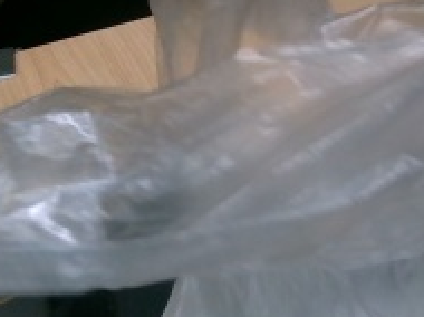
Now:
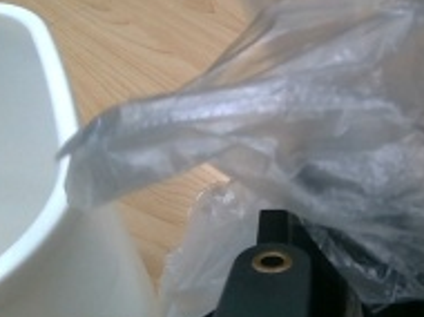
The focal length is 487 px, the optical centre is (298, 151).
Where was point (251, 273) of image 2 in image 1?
on the gripper
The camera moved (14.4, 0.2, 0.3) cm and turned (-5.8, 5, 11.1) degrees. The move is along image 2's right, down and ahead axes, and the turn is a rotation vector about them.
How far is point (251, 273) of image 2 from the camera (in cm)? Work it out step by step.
In image 1: it moves with the camera, so can't triangulate
Estimated depth: about 6.9 cm
